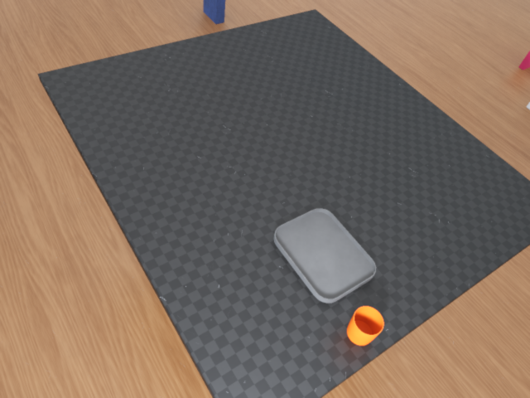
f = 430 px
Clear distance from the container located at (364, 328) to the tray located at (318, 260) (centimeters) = 5.3
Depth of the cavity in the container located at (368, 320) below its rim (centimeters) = 6.1
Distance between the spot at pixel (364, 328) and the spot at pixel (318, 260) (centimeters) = 18.2
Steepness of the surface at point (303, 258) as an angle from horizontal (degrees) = 0
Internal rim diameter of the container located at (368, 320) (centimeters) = 5.9
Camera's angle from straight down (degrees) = 39
